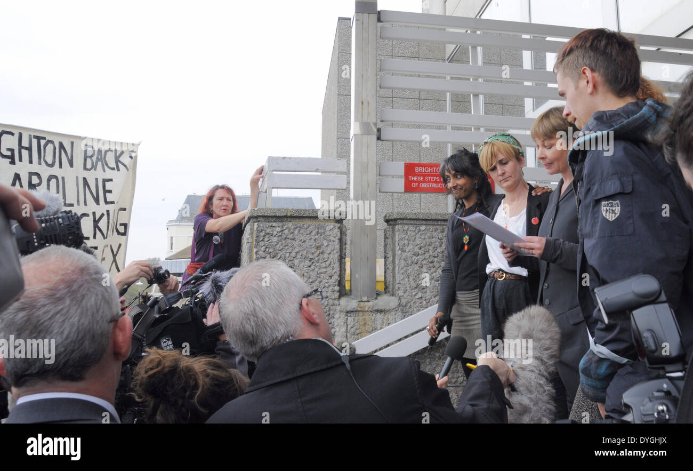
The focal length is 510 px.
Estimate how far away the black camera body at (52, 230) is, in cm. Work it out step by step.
Opposite edges: (16, 242), (81, 228)
Physical size: about 30.6 cm
Size in the image = sqrt((81 - 16)^2 + (242 - 228)^2) = 66 px
Distance from the camera = focal length * physical size / size in the image = 510 * 30.6 / 66 = 236.5 cm
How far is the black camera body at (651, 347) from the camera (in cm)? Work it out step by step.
Opposite edges: (632, 276), (661, 423)
Physical size: about 35.2 cm
Size in the image = sqrt((661 - 632)^2 + (423 - 276)^2) = 150 px
Distance from the camera = focal length * physical size / size in the image = 510 * 35.2 / 150 = 119.7 cm
